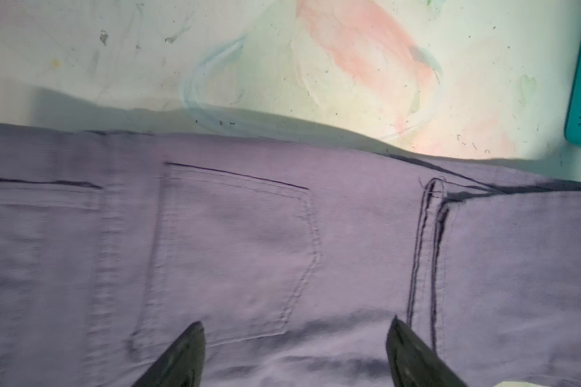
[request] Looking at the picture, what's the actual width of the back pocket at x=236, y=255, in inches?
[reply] Probably around 4 in.
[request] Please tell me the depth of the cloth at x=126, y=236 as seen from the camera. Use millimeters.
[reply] 147 mm.
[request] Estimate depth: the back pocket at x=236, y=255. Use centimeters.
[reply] 17 cm from the camera.
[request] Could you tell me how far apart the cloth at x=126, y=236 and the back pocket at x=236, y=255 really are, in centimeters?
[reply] That's roughly 7 cm.
